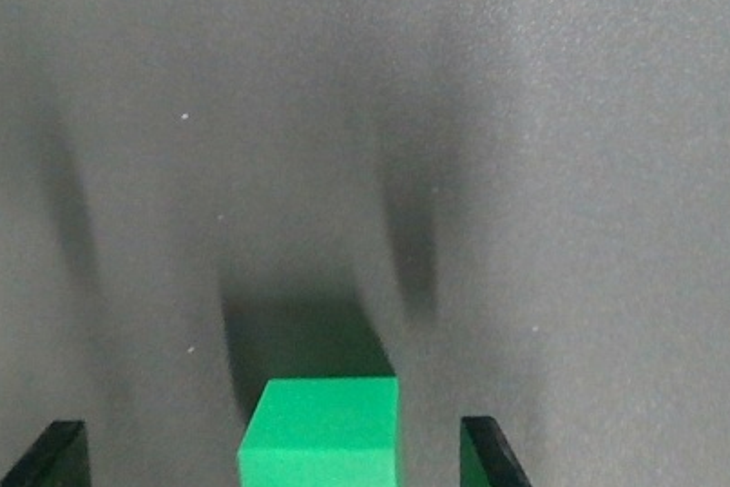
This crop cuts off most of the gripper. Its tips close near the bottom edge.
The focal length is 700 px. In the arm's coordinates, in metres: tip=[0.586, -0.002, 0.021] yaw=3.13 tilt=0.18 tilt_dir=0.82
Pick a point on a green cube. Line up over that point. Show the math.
Green cube: pixel (321, 442)
Spot straight below the gripper: (276, 470)
Gap right in the image ≈ 0.011 m
Gap up in the image ≈ 0.012 m
Image right, in the arm's axes = (cos(yaw), sin(yaw)) = (cos(3.13), sin(3.13)) = (-1.000, 0.012)
Image up, in the arm's axes = (-sin(yaw), cos(yaw)) = (-0.012, -1.000)
Move = gap right · image right + gap up · image up = 0.011 · (-1.000, 0.012) + 0.012 · (-0.012, -1.000) = (-0.011, -0.012) m
Goal = tip + move = (0.586, -0.002) + (-0.011, -0.012) = (0.575, -0.014) m
Distance to move = √((-0.011)² + (-0.012)²) = 0.016 m
Lined up before the move (within 0.02 m)? 0.016 < 0.02, so yes
